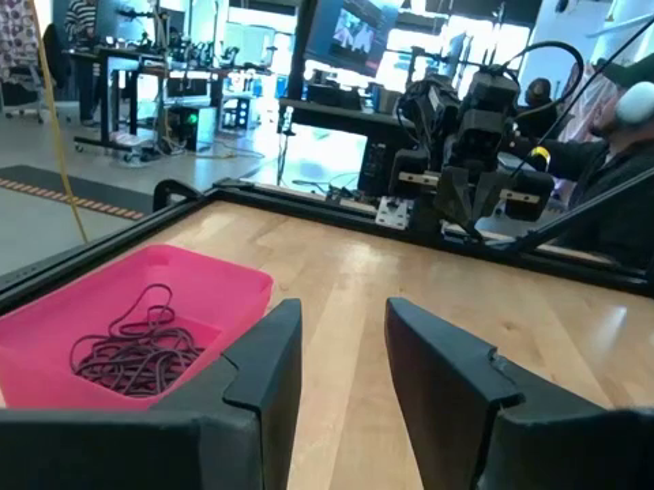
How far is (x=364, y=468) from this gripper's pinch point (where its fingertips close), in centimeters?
22.3

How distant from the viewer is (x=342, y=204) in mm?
819

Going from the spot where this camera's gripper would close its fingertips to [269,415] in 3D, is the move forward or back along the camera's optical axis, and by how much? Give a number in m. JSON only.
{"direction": "back", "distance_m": 0.046}

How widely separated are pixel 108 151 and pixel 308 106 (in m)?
3.062

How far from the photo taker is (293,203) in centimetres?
77.5

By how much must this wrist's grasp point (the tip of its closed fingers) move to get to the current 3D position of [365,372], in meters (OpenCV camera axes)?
(0.030, 0.092, 0.281)

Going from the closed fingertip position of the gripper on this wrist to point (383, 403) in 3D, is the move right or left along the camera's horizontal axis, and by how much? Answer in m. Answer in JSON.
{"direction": "right", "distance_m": 0.041}

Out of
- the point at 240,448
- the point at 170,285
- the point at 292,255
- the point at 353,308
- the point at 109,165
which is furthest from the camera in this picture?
the point at 109,165

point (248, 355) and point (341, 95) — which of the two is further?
point (341, 95)

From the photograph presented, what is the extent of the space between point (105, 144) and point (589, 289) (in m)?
3.801

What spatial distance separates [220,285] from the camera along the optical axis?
400 mm

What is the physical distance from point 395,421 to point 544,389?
0.298 metres

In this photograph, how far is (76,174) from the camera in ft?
9.942

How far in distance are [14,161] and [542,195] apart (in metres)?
3.838

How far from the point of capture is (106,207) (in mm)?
2585

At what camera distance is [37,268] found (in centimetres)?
41.8

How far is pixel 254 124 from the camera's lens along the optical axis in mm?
4766

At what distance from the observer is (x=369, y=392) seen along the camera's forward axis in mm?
366

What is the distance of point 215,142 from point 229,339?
459.4cm

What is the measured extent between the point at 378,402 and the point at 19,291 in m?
0.332

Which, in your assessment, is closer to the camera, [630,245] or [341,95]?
[630,245]

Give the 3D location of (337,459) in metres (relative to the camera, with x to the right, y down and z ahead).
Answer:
(0.007, 0.144, 0.294)

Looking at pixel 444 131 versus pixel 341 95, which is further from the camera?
pixel 341 95

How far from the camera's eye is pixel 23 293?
387mm

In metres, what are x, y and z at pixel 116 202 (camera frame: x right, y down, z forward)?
(-1.310, -0.267, 2.670)

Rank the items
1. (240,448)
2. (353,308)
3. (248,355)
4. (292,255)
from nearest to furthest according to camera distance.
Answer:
(240,448)
(248,355)
(353,308)
(292,255)

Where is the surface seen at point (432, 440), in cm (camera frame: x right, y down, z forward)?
(1.9, 3.5, 8.0)
